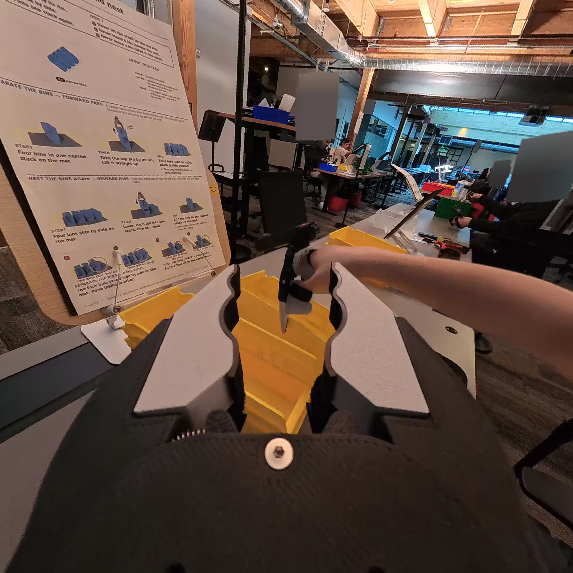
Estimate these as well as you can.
### Is pixel (183, 110) less than 0.2 metres away from where the picture was taken?
No.

### Using depth, how far is pixel (160, 64) from pixel (183, 110) in meters?
Straight line: 0.069 metres.

### What is the distance between the camera and pixel (436, 236) in meters?
1.731 metres.

### Is pixel (320, 212) more in the foreground than pixel (287, 394)?
No.

### camera to pixel (160, 64) distance pls
Use meters.
0.416 metres or so.

### please estimate depth for pixel (38, 286)
Use meters.
The camera is 0.318 metres from pixel (38, 286).

### What's the distance to pixel (161, 136) from the camera position in meters?
Roughly 0.422 metres.

